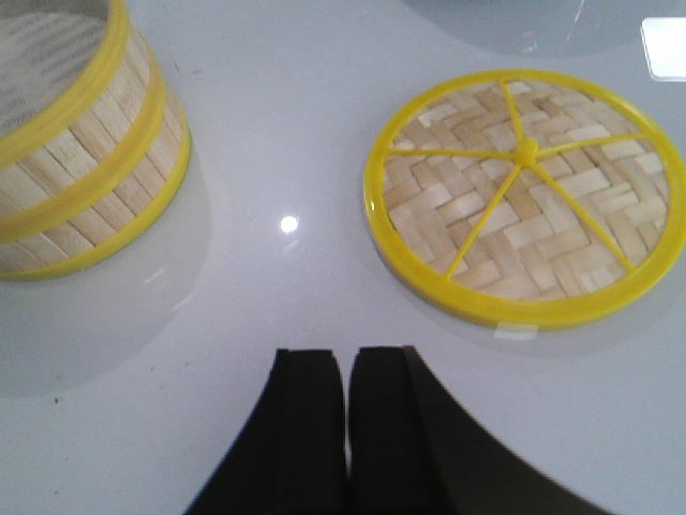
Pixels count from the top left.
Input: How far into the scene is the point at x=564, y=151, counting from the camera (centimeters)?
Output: 35.6 centimeters
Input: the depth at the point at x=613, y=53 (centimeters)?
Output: 44.1 centimeters
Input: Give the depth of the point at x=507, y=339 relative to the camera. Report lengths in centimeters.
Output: 33.5 centimeters
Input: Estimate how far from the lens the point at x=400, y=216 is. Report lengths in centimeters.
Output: 35.9 centimeters
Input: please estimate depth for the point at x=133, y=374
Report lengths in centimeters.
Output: 34.8 centimeters
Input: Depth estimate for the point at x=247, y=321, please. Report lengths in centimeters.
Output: 35.8 centimeters
